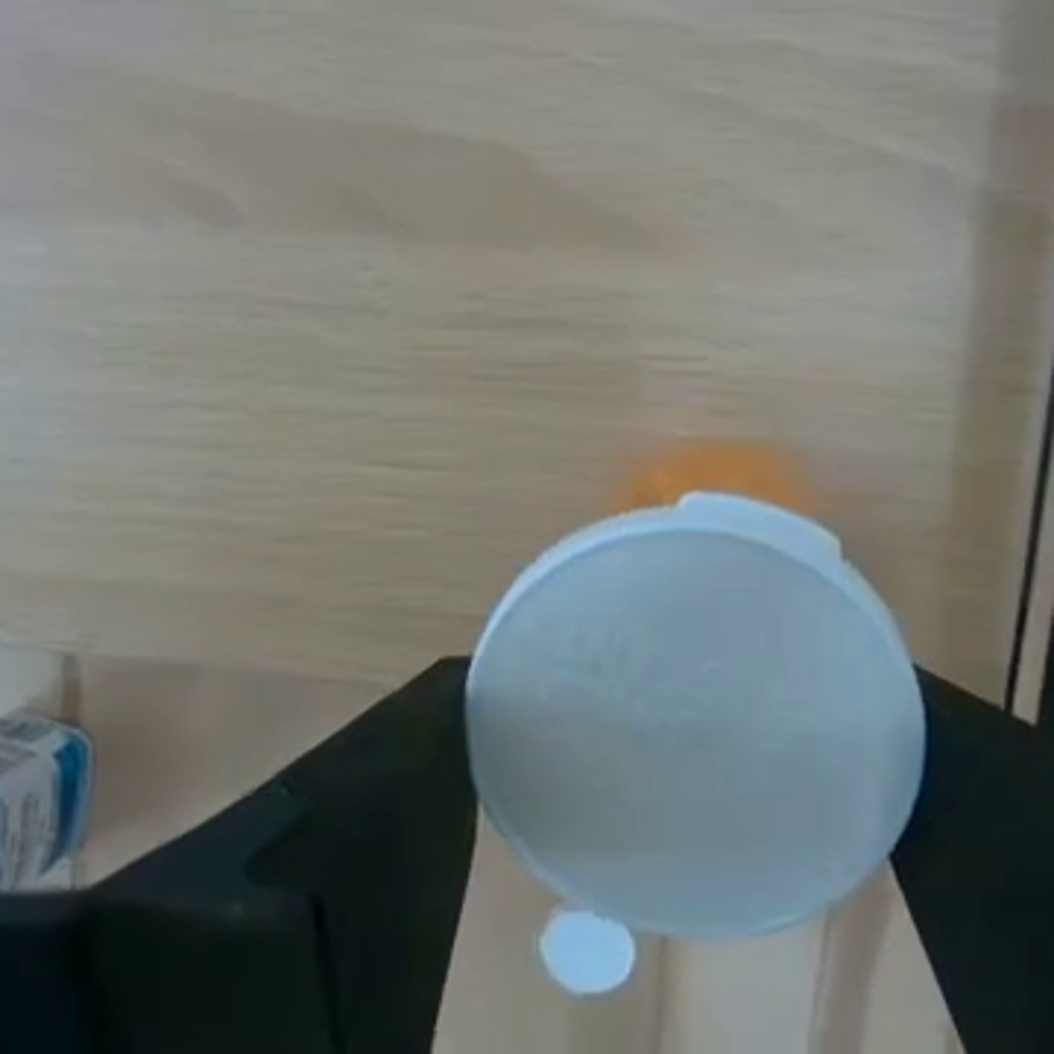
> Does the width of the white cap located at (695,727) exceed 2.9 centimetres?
yes
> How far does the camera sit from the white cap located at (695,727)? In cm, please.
The white cap located at (695,727) sits about 9.2 centimetres away.
